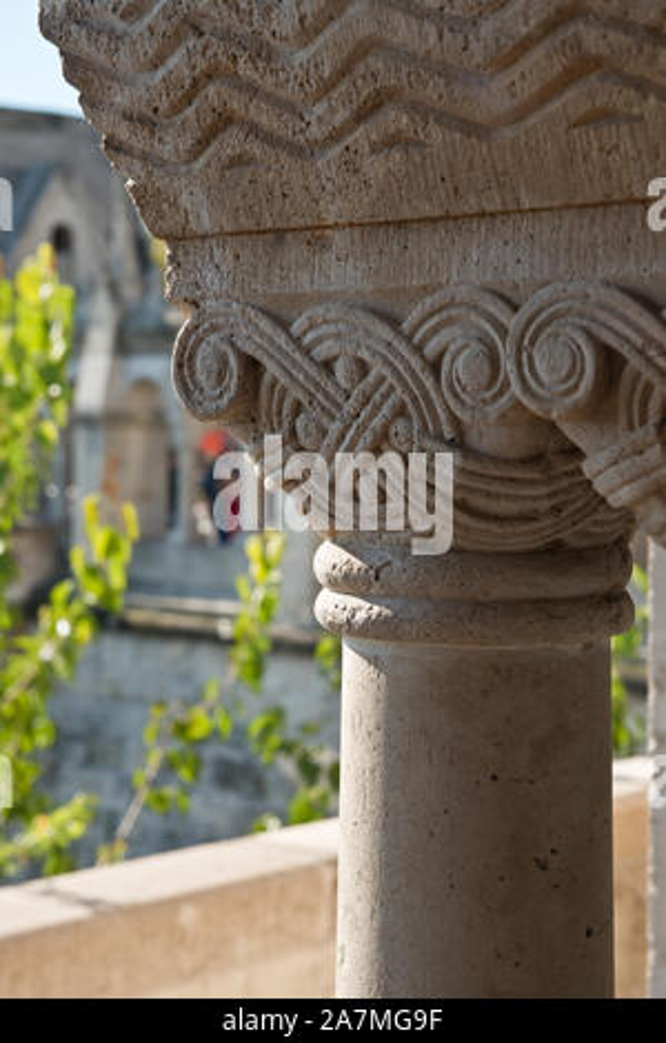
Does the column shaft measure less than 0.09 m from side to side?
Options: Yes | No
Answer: No
